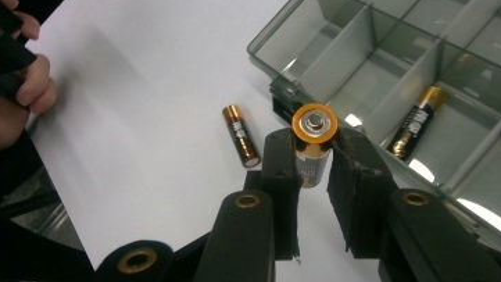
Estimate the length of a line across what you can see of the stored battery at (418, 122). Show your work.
Physical span ≈ 1.2 cm
Opposite edges: (407, 116), (426, 127)
Span in pixels = √((426 − 407)² + (127 − 116)²) = 22 px
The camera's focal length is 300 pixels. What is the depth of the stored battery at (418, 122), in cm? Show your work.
Distance from the camera = focal length × physical span ÷ span in pixels = 300 × 1.2 ÷ 22 = 16.4 cm
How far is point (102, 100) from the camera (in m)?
0.307
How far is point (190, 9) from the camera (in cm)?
30.0
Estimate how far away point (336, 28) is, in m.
0.226
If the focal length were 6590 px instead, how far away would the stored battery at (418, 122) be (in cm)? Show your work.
Distance from the camera = focal length × physical span ÷ span in pixels = 6590 × 1.2 ÷ 22 = 359.5 cm
